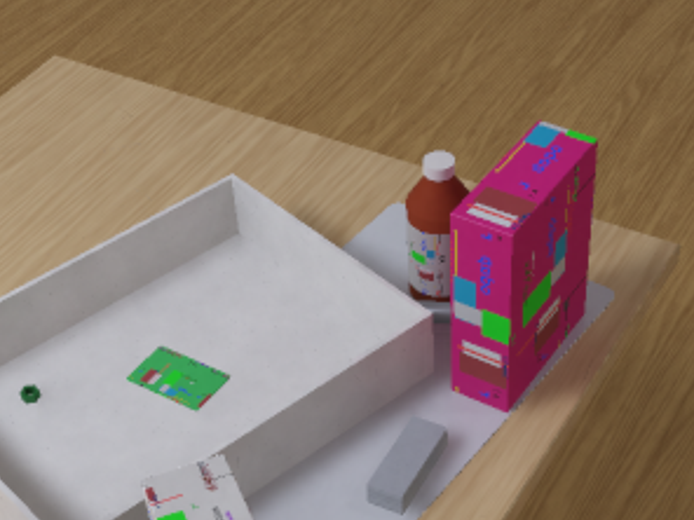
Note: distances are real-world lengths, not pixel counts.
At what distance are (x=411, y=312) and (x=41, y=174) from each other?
531 millimetres

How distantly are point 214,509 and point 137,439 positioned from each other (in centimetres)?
29.9

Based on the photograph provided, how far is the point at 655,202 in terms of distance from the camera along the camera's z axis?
110.48 inches

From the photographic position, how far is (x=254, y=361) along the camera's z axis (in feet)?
4.554

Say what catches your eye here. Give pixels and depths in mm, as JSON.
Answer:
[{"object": "block", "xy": [406, 464], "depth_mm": 1248}, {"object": "box", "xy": [521, 263], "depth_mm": 1225}]

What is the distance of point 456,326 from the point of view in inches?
50.83

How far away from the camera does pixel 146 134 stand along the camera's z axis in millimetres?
1700

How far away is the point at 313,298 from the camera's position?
1454 mm

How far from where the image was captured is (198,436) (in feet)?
4.319

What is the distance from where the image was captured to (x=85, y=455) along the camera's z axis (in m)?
1.307

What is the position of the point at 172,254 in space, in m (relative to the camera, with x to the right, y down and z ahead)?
(-0.178, -0.005, 1.489)

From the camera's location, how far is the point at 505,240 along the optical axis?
1.193 metres

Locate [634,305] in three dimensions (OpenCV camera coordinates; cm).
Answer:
(28.5, 4.5, 142.8)
